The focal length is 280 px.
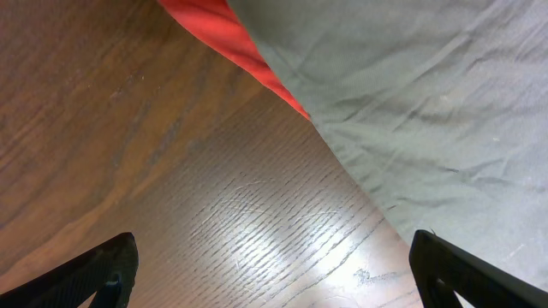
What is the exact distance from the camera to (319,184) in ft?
0.741

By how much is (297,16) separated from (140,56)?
11.1 centimetres

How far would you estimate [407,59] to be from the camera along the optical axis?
189 mm

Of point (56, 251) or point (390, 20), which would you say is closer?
point (390, 20)

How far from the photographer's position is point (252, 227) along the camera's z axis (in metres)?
0.231

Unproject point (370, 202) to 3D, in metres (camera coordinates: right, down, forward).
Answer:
(0.083, 0.042, 0.233)

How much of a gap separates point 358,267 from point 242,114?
0.170 meters

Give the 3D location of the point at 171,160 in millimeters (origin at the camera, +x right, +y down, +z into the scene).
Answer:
(-77, 6, 213)

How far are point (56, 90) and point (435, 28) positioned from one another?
26.4 cm

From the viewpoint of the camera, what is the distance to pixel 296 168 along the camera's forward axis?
0.726ft

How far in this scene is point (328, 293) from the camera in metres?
0.253

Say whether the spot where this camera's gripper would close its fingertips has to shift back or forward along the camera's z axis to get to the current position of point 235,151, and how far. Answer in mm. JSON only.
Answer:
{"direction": "forward", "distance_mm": 120}

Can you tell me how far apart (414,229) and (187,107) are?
212 mm

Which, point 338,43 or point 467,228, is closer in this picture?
point 338,43

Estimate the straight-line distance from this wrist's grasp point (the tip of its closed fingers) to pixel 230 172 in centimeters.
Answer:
12.9

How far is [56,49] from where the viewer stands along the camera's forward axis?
188 millimetres

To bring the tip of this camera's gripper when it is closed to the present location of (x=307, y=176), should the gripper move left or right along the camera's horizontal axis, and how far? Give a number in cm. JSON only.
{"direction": "right", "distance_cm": 2.9}

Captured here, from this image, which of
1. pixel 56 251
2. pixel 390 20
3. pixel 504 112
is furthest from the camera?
pixel 56 251

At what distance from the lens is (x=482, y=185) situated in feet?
0.731

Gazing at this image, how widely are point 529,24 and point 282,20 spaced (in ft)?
0.543

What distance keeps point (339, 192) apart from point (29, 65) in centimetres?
24.4

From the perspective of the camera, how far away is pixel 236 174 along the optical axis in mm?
219

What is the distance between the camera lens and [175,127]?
207mm

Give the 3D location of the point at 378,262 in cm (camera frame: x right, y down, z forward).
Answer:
(9.6, 9.8, 24.8)

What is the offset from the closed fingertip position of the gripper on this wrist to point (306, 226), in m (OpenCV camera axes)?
(0.030, 0.027, 0.139)

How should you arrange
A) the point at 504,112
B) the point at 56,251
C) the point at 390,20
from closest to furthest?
the point at 390,20
the point at 504,112
the point at 56,251
